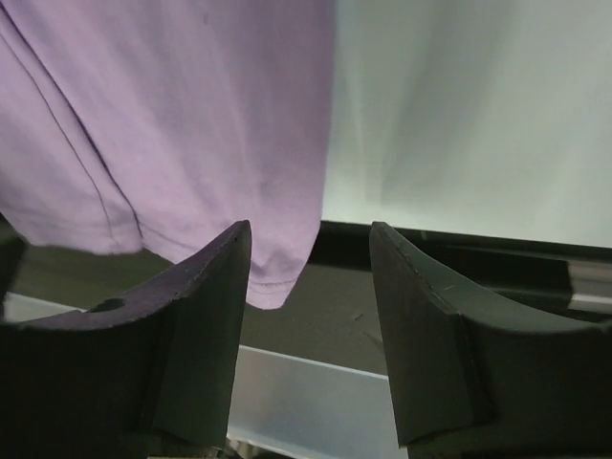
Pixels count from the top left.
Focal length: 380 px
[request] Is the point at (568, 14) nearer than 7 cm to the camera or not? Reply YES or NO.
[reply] NO
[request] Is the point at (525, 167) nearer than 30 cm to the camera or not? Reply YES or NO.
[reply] YES
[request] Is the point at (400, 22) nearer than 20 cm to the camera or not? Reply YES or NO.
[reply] YES
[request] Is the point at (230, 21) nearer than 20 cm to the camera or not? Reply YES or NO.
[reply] YES
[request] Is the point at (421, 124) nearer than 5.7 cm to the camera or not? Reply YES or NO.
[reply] NO
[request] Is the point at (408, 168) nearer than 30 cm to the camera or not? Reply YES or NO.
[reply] YES
